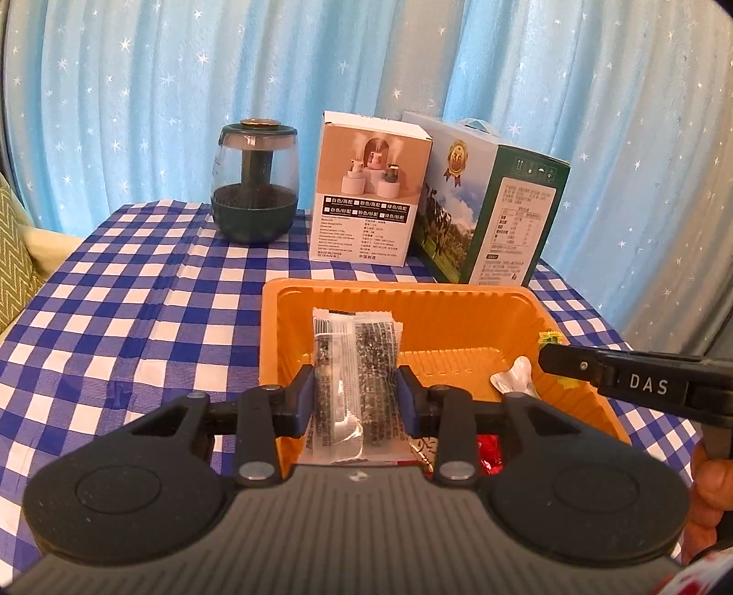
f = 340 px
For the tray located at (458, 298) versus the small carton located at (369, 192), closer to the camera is the tray.
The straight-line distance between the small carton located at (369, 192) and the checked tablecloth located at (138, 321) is 306 mm.
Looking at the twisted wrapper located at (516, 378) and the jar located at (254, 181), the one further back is the jar.
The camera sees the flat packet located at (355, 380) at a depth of 148 mm.
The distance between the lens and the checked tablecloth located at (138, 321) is 298 mm.
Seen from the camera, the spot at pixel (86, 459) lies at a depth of 49 mm.
